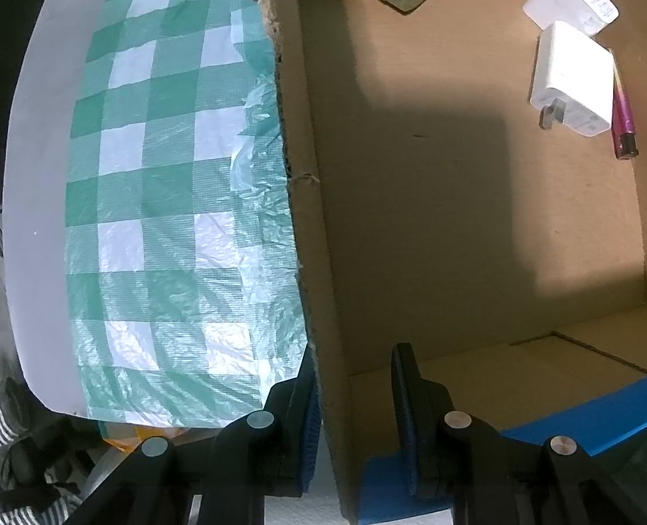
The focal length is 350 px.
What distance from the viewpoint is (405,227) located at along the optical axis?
0.586 feet

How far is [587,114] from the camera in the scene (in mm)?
148

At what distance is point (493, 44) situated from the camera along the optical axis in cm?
17.1

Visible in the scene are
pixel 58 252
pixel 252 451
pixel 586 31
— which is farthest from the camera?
pixel 58 252

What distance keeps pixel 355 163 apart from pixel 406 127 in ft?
0.114

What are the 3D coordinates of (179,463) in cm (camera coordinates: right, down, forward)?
(-3.5, 4.7, 6.9)

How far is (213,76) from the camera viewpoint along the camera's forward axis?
18.1 centimetres

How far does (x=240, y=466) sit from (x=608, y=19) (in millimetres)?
269

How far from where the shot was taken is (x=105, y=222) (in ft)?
0.612

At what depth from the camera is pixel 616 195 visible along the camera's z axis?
0.563 feet

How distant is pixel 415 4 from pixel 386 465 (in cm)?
23.1

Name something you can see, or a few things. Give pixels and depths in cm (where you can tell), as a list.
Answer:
- pink tube [623, 121]: 15.4 cm
- round table [35, 161]

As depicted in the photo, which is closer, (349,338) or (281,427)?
(281,427)

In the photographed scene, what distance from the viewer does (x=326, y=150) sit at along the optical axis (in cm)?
17.8

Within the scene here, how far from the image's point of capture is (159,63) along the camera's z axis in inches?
7.14

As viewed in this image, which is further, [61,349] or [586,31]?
[61,349]

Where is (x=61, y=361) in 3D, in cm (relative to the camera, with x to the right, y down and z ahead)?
(-18.7, 6.9, 19.1)

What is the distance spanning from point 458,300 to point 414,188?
0.213 ft
